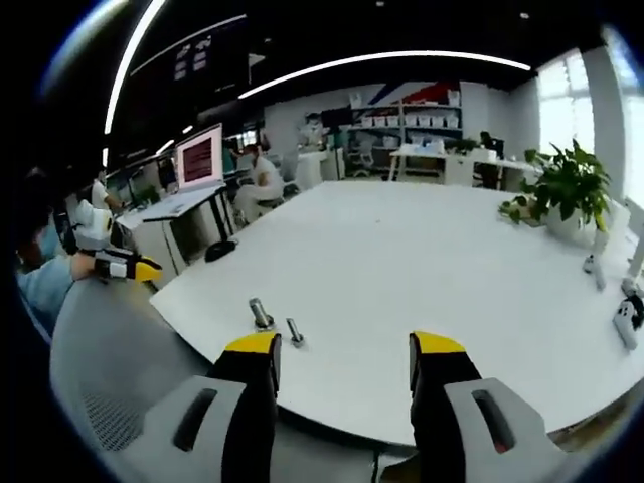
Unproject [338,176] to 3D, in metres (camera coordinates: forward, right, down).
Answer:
(4.583, 0.049, -1.411)

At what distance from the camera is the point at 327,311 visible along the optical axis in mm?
373

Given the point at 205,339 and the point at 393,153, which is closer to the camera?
the point at 205,339

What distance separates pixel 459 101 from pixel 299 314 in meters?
6.096

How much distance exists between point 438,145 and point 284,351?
362.7cm

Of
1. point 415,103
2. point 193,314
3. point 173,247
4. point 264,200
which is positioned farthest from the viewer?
point 415,103

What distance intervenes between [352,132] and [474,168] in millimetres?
3716

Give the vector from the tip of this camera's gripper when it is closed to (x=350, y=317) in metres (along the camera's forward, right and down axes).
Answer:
(0.226, 0.014, 0.079)

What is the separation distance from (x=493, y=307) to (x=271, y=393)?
409 mm

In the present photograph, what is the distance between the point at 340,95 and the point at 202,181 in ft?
20.208

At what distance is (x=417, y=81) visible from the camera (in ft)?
14.273

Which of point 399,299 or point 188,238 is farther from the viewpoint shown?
point 188,238

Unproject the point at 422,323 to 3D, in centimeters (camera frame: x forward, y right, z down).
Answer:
(31.8, 14.4, 14.0)

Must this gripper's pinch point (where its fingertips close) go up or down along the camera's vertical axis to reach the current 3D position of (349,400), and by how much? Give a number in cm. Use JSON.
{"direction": "down", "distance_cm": 15.2}

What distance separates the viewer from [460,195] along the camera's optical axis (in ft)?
2.986

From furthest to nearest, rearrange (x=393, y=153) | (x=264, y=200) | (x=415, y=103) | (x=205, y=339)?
1. (x=415, y=103)
2. (x=393, y=153)
3. (x=264, y=200)
4. (x=205, y=339)

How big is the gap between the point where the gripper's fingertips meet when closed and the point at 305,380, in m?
0.194

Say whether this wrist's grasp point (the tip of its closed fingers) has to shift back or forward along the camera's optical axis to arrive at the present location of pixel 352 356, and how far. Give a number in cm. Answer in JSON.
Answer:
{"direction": "forward", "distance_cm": 15.3}

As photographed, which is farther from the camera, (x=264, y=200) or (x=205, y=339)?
(x=264, y=200)

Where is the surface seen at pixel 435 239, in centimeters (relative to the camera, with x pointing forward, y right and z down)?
(55.9, 28.0, 0.0)

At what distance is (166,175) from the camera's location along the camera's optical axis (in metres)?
2.812

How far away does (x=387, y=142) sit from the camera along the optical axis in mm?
5368

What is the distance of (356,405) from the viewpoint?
8.27 inches

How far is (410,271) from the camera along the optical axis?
451 mm

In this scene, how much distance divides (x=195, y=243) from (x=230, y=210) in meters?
0.594

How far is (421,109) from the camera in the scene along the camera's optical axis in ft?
15.003

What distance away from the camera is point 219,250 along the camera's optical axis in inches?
23.30
